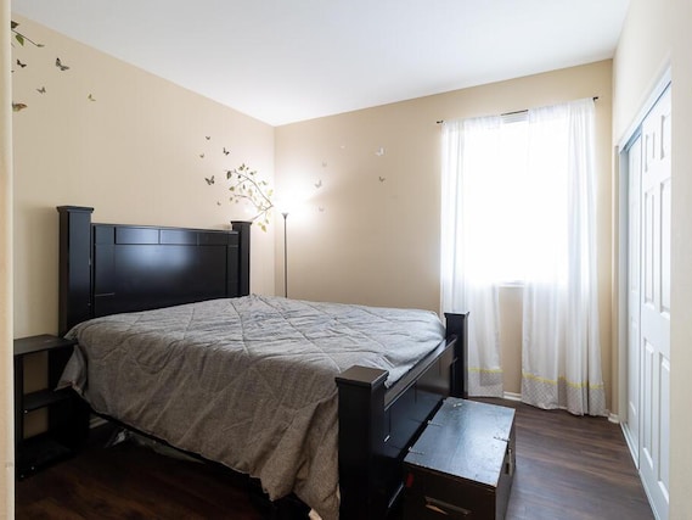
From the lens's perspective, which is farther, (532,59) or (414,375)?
(532,59)

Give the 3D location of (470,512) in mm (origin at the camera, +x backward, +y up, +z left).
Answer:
(-1449, -1002, -495)

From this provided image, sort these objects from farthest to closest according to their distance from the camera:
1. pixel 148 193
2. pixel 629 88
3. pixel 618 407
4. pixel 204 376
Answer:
pixel 148 193 → pixel 618 407 → pixel 629 88 → pixel 204 376

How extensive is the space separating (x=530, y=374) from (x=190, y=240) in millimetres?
3178

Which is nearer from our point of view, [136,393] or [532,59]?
[136,393]

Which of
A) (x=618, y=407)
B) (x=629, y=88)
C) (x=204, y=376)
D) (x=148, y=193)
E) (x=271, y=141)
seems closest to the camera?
(x=204, y=376)

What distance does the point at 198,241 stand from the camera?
347cm

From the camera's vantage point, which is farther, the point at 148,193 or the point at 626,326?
the point at 148,193

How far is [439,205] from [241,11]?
217cm

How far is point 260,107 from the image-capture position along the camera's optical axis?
12.9ft

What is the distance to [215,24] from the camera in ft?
8.28

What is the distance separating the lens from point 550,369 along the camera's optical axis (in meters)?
2.94

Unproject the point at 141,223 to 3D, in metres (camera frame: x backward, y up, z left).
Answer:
(-3.15, 0.31, 1.71)

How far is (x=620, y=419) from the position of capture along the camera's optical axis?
257 cm

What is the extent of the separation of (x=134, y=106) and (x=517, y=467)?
384cm

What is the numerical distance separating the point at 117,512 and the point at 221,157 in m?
3.03

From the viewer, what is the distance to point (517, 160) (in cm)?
311

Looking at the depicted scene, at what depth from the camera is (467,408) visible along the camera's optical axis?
207cm

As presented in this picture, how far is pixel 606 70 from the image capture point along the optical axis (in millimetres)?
2795

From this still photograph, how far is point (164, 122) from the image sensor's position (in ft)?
10.8

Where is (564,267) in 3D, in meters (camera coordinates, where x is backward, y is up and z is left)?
(-2.90, -0.06, -1.76)

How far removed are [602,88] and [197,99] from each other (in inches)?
139

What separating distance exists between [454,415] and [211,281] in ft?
8.42
